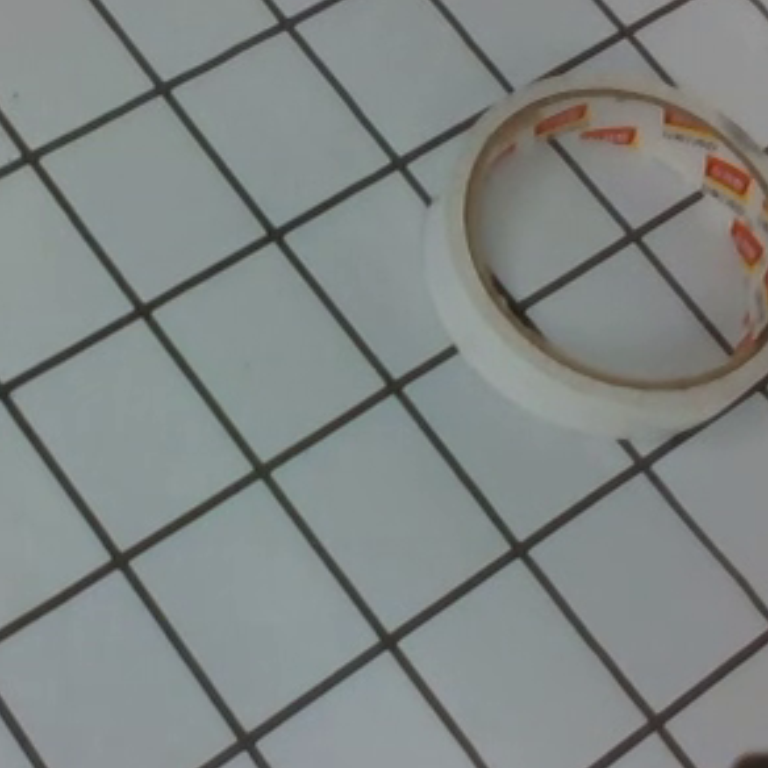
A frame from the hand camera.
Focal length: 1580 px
Edge to edge, the tape roll spans 0.089 m.
The camera sees the tape roll at a depth of 0.397 m.
